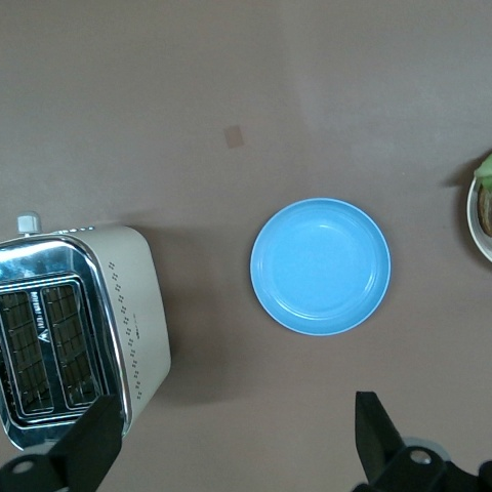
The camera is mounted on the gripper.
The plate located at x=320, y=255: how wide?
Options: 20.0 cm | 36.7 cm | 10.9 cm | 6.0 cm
20.0 cm
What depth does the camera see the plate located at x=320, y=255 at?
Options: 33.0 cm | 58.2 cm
58.2 cm
